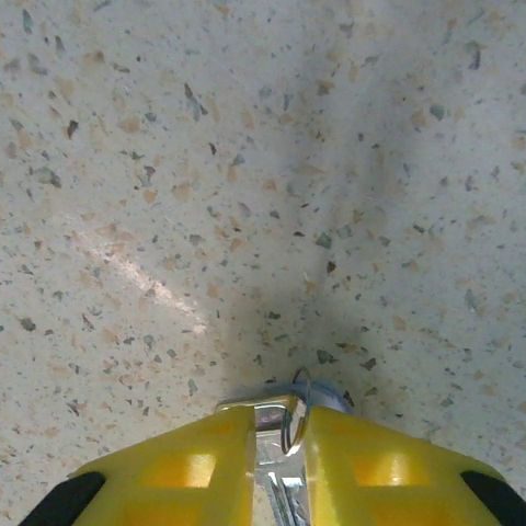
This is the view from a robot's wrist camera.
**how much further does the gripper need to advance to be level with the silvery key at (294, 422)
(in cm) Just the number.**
0.5

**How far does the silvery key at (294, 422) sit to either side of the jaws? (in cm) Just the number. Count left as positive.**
-0.3

